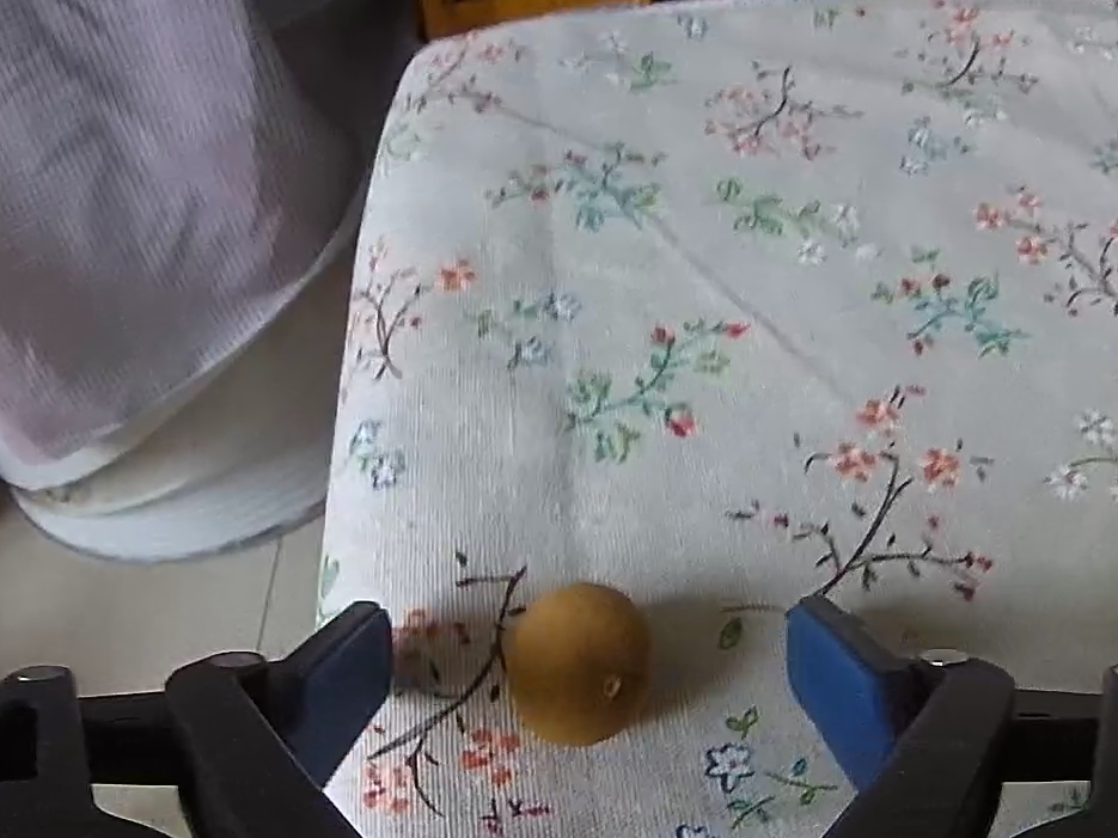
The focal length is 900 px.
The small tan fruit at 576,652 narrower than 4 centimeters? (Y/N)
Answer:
Y.
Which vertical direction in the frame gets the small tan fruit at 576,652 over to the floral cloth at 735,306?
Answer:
Up.
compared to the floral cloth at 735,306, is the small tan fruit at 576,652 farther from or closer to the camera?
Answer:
Closer.
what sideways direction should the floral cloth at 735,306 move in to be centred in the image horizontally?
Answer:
Left.
